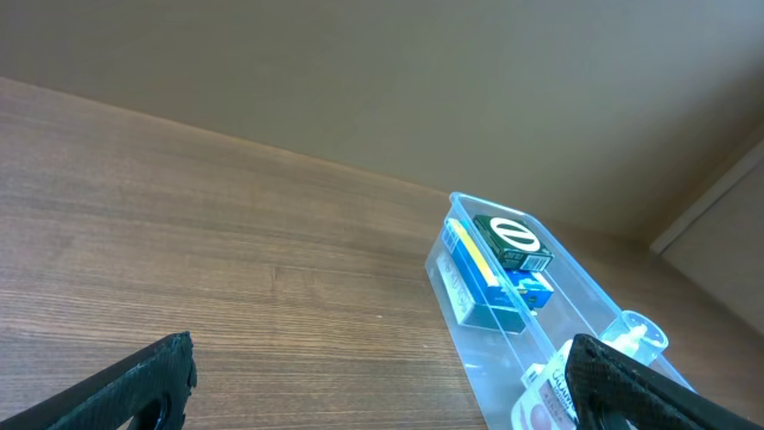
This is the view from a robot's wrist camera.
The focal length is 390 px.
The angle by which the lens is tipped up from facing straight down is 63°.
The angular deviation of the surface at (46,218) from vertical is 90°.
